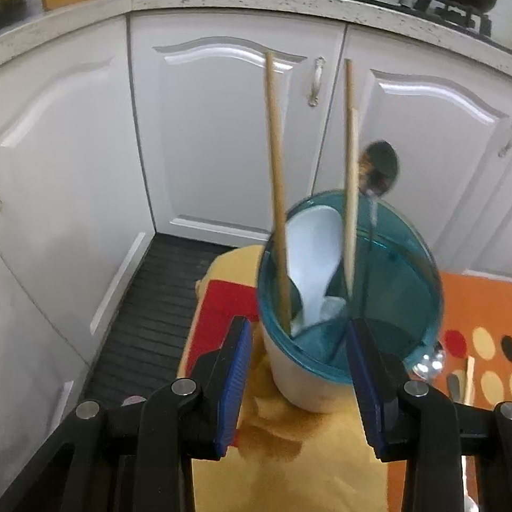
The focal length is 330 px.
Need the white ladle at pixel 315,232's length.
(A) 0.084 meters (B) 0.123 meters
A
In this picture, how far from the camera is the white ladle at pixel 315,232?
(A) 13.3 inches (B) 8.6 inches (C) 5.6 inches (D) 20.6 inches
B
